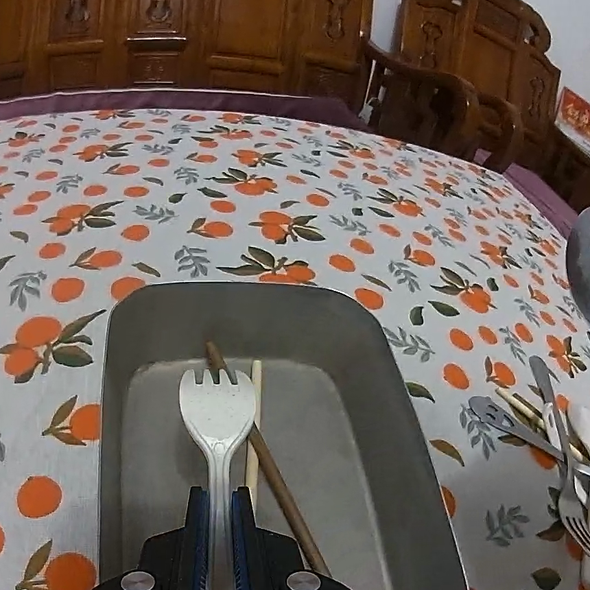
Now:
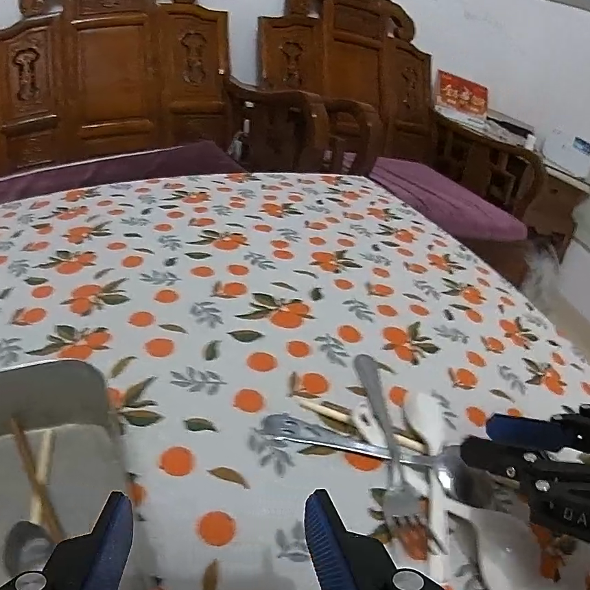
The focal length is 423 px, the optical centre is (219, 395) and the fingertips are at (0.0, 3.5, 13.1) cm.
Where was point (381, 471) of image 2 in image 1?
[555, 473]
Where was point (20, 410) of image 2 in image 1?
[228, 331]
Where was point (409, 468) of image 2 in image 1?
[576, 475]
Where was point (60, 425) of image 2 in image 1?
[273, 359]
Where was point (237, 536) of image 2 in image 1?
[457, 512]
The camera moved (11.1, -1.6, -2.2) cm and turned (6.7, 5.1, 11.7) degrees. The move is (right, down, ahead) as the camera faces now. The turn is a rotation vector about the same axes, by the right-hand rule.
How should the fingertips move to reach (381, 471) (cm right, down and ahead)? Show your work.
Match in image 1: (555, 473)
Lens distortion: too large to triangulate
Estimated depth ≈ 25.0 cm
Right of the camera ≈ 10.2 cm
Down from the camera ≈ 4.8 cm
Offset = (right, down, depth) - fingertips = (10.2, 4.8, 25.0) - (0.0, 3.5, 13.1) = (10.2, 1.3, 11.9) cm
Is that point where the fingertips would close? no
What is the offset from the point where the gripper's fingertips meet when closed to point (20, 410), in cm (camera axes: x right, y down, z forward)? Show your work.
Match in image 1: (228, 331)
Lens distortion: too large to triangulate
Estimated depth ≈ 23.9 cm
Right of the camera ≈ -12.3 cm
Down from the camera ≈ 0.9 cm
Offset = (right, down, depth) - fingertips = (-12.3, 0.9, 23.9) - (0.0, 3.5, 13.1) = (-12.3, -2.6, 10.8) cm
Is that point where the fingertips would close? no
